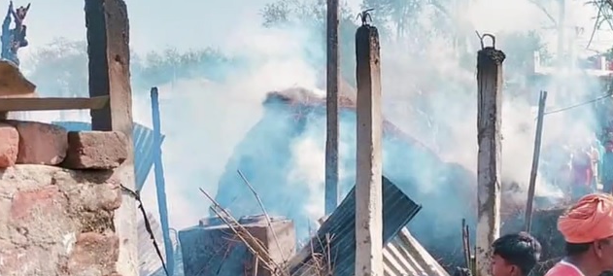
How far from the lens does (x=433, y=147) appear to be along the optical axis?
20048mm

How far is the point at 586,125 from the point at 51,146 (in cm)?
2321

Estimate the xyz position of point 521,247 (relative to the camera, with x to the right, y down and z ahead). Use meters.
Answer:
(1.06, 0.54, 4.11)

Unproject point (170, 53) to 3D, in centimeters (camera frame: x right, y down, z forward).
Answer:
(-510, -314, 3238)

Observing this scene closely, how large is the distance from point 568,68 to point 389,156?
54.1 ft

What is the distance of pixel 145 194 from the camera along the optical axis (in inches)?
516

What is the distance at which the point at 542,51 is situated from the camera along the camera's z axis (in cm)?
3372

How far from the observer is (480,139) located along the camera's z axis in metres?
6.76

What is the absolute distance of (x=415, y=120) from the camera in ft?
75.3

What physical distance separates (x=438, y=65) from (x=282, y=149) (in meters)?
9.13

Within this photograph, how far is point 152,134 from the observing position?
1105 centimetres

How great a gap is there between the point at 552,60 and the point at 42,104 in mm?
32292

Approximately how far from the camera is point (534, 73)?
3151cm

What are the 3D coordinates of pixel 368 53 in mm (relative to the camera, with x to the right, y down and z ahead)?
(424, -567, 5777)

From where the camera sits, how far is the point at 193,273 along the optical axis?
8.64m

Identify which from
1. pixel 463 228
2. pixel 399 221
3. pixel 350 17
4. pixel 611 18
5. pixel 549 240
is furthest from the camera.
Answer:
pixel 350 17

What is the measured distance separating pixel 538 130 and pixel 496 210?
490 centimetres

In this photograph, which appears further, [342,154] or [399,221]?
[342,154]

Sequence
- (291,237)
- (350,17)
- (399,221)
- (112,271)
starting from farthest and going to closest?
1. (350,17)
2. (291,237)
3. (399,221)
4. (112,271)

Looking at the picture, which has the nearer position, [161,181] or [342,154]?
[161,181]

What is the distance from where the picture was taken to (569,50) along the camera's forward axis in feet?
102

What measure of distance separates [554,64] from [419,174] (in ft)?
58.6
